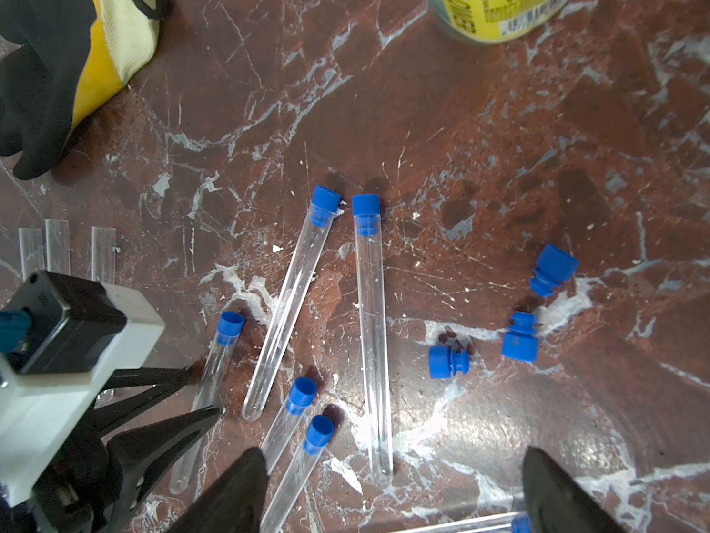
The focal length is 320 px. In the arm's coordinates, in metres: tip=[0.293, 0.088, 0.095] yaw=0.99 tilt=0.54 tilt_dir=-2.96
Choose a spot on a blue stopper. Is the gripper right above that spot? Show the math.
Blue stopper: pixel (556, 266)
Spot straight below the gripper: (449, 372)
Error right in the picture: about 0.048 m
Error up in the picture: about 0.052 m
Picture right, in the arm's axes = (cos(yaw), sin(yaw)) = (cos(0.99), sin(0.99)) = (0.549, 0.836)
Picture up, in the arm's axes = (-sin(yaw), cos(yaw)) = (-0.836, 0.549)
Move = error right * picture right + error up * picture up = 0.048 * (0.549, 0.836) + 0.052 * (-0.836, 0.549) = (-0.017, 0.069) m
New position = tip + move = (0.293, 0.088) + (-0.017, 0.069) = (0.276, 0.157) m
Length of the move = sqrt((-0.017)^2 + 0.069^2) = 0.071 m
Lined up (within 0.02 m)? 0.071 >= 0.02, so no
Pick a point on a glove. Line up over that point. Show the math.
Glove: pixel (86, 34)
Spot straight below the gripper: (449, 372)
Error right in the picture: about -0.276 m
Error up in the picture: about 0.205 m
Picture right, in the arm's axes = (cos(yaw), sin(yaw)) = (cos(0.99), sin(0.99)) = (0.549, 0.836)
Picture up, in the arm's axes = (-sin(yaw), cos(yaw)) = (-0.836, 0.549)
Move = error right * picture right + error up * picture up = -0.276 * (0.549, 0.836) + 0.205 * (-0.836, 0.549) = (-0.323, -0.118) m
New position = tip + move = (0.293, 0.088) + (-0.323, -0.118) = (-0.030, -0.030) m
Length of the move = sqrt((-0.323)^2 + (-0.118)^2) = 0.344 m
Lined up to begin with (within 0.02 m)? 0.344 >= 0.02, so no
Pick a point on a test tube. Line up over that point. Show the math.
Test tube: pixel (324, 205)
Spot straight below the gripper: (449, 372)
Error right in the picture: about -0.073 m
Error up in the picture: about 0.081 m
Picture right, in the arm's axes = (cos(yaw), sin(yaw)) = (cos(0.99), sin(0.99)) = (0.549, 0.836)
Picture up, in the arm's axes = (-sin(yaw), cos(yaw)) = (-0.836, 0.549)
Move = error right * picture right + error up * picture up = -0.073 * (0.549, 0.836) + 0.081 * (-0.836, 0.549) = (-0.108, -0.017) m
New position = tip + move = (0.293, 0.088) + (-0.108, -0.017) = (0.185, 0.071) m
Length of the move = sqrt((-0.108)^2 + (-0.017)^2) = 0.109 m
Lined up to begin with (within 0.02 m)? 0.109 >= 0.02, so no
